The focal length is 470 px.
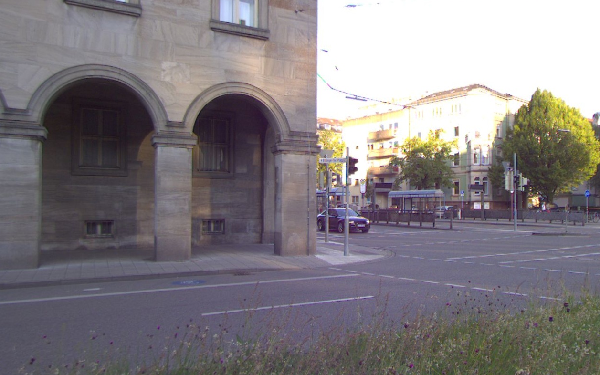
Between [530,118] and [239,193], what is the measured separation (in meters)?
46.8

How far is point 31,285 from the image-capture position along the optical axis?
34.6 ft

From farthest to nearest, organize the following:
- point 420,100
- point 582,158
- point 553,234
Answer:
point 420,100 > point 582,158 > point 553,234

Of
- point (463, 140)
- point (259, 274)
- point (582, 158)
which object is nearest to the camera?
point (259, 274)

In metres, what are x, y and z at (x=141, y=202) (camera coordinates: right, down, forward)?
(-5.26, 0.50, 16.72)

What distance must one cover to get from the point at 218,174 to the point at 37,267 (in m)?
6.93

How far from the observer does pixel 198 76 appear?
46.2 feet

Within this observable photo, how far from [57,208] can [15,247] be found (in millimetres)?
3608

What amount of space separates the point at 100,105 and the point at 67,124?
3.74ft

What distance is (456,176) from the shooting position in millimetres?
63129

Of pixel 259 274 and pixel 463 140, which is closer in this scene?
pixel 259 274

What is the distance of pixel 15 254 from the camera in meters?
12.4

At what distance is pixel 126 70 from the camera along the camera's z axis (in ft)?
43.9

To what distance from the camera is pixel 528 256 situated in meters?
13.8

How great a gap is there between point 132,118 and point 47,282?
7.25 metres

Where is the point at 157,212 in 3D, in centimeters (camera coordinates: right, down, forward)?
(-385, 67, 1358)

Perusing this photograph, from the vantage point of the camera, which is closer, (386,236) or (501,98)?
(386,236)

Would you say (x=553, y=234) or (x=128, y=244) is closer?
(x=128, y=244)

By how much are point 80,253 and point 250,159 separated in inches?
253

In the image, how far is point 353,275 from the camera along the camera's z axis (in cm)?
1087

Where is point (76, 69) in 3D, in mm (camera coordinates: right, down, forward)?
(-5610, -2871, 12875)

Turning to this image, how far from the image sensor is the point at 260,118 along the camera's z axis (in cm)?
1826

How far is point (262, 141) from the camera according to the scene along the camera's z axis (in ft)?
59.8
